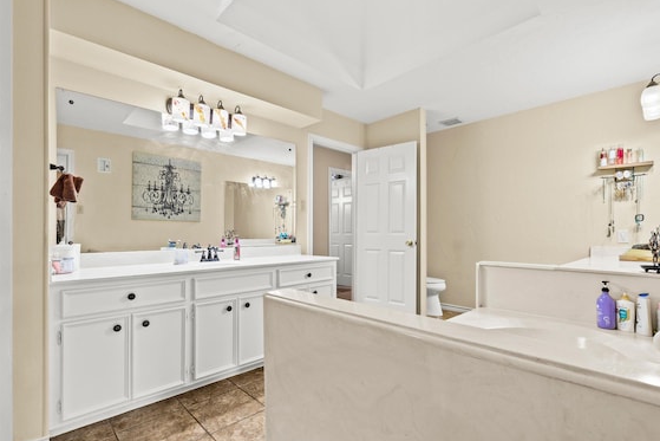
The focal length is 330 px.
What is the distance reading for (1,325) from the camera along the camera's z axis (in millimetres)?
1493

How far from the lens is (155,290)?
2.01m

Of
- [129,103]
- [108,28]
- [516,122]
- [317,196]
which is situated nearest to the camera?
[108,28]

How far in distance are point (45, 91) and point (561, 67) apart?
3.59 meters

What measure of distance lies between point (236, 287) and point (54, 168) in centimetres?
131

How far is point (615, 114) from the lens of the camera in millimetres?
3158

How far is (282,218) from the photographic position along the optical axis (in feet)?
11.2

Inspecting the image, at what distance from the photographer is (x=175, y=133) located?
104 inches

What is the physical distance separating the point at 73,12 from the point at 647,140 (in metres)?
4.40

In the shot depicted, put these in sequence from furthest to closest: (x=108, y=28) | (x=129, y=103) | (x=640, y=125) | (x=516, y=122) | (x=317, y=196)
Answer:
1. (x=317, y=196)
2. (x=516, y=122)
3. (x=640, y=125)
4. (x=129, y=103)
5. (x=108, y=28)

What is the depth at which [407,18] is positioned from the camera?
249cm

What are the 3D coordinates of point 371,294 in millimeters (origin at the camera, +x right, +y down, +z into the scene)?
(492, 889, 3953)

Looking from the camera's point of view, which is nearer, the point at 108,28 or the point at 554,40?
the point at 108,28

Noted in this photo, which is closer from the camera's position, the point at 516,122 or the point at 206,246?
the point at 206,246

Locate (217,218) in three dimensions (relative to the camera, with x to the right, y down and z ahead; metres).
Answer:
(-0.97, -0.02, 2.88)

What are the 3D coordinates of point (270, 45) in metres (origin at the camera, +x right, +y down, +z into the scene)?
(-0.44, -1.30, 2.52)

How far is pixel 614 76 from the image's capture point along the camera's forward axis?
296 cm

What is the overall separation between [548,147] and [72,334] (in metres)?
4.31

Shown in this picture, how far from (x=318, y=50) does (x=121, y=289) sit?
227cm

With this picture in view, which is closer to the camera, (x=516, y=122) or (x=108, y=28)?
(x=108, y=28)

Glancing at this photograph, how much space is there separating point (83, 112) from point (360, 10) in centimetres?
206

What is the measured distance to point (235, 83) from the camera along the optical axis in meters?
2.65

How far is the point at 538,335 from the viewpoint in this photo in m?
1.41
